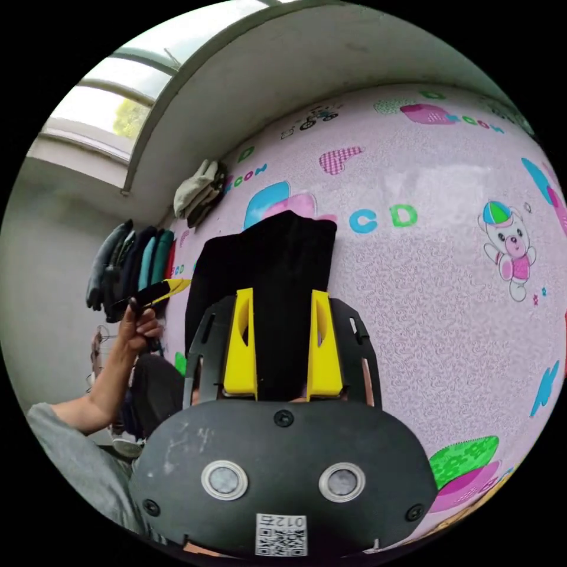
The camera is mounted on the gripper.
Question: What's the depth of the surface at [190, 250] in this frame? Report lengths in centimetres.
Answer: 58.0 centimetres

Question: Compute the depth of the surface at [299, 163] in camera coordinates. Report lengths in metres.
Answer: 0.331 metres

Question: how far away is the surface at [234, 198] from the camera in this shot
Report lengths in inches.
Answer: 18.2 inches

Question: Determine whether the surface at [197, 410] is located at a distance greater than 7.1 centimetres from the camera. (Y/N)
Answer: N

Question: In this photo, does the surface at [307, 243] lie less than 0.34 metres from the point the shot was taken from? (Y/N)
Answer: Y

